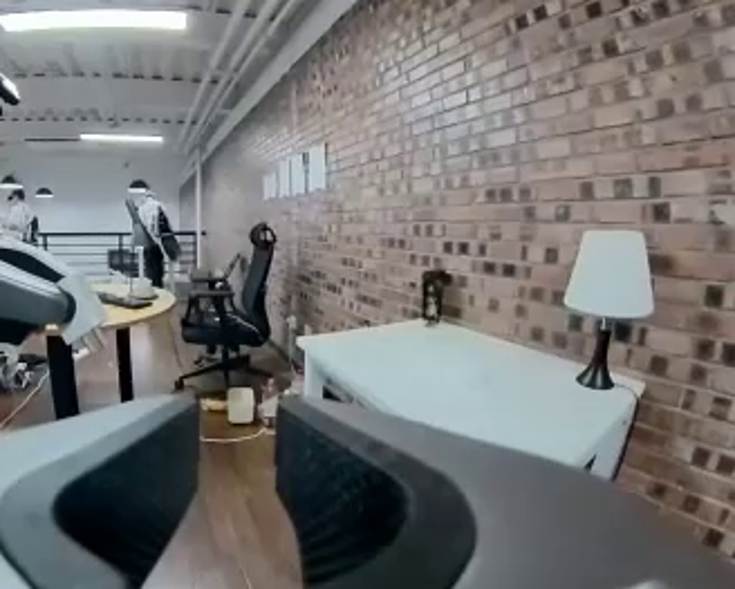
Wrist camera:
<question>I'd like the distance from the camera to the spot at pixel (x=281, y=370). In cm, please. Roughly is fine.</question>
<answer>Approximately 246 centimeters.</answer>
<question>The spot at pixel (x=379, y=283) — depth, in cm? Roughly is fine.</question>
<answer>Approximately 166 centimeters.</answer>
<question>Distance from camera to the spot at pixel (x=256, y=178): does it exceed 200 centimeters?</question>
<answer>Yes.</answer>
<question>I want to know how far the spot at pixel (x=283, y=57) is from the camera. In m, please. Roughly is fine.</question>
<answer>Approximately 2.20 meters.</answer>
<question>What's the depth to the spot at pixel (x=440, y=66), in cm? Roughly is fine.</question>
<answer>Approximately 117 centimeters.</answer>
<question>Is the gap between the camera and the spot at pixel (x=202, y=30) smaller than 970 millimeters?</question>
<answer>No.</answer>
